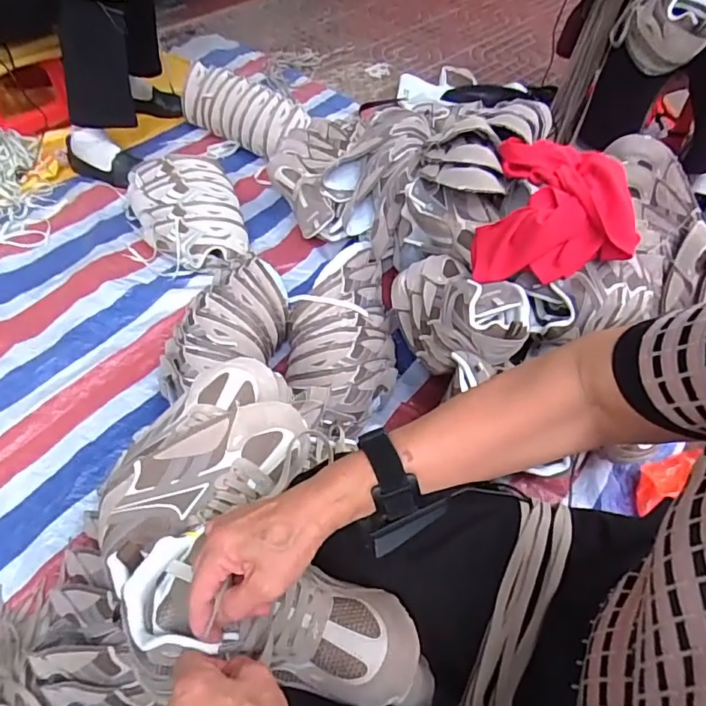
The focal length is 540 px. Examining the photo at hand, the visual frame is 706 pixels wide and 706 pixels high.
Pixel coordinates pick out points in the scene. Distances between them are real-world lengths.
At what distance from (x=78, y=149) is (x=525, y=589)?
1299 millimetres

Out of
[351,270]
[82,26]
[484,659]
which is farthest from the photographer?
[82,26]

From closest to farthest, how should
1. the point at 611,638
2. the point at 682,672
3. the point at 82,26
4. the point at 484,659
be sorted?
the point at 682,672, the point at 611,638, the point at 484,659, the point at 82,26

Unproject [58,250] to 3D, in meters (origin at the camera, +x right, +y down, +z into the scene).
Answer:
(-0.636, -0.221, 1.159)

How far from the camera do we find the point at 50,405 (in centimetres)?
91.6

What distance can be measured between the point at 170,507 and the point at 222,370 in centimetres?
16.5

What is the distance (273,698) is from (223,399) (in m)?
0.328

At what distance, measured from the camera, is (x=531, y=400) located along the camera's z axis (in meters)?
0.377

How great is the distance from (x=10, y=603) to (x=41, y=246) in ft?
2.416

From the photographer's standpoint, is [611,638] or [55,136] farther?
[55,136]

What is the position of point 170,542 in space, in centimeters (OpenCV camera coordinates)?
(-16.0, 16.6, 47.0)

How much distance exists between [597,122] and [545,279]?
2.095 ft

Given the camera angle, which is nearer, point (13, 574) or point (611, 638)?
point (611, 638)

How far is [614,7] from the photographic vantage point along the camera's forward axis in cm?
106.6

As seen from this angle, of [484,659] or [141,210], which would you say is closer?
[484,659]

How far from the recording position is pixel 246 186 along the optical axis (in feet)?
4.357

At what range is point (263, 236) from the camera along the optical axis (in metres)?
1.226

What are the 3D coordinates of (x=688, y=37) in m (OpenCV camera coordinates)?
(0.567, -0.534, 0.906)

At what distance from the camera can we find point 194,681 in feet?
1.089

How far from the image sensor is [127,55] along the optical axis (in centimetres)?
119.2

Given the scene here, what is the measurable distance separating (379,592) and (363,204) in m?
0.807

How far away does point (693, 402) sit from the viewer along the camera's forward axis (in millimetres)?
297

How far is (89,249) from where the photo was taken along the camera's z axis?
1.169m
